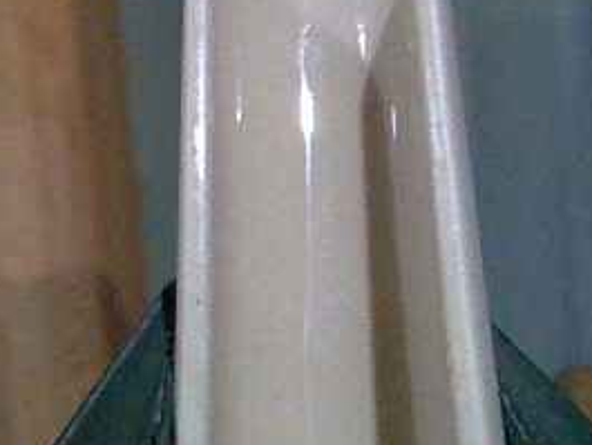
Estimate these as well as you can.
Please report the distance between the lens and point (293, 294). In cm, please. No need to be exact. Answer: approximately 9 centimeters
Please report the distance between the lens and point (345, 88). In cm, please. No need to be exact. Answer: approximately 10 centimeters
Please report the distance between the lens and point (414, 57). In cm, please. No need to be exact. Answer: approximately 9 centimeters
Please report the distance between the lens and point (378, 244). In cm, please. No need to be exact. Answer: approximately 9 centimeters
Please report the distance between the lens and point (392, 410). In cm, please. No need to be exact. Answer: approximately 9 centimeters
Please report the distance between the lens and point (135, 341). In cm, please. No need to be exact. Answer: approximately 9 centimeters
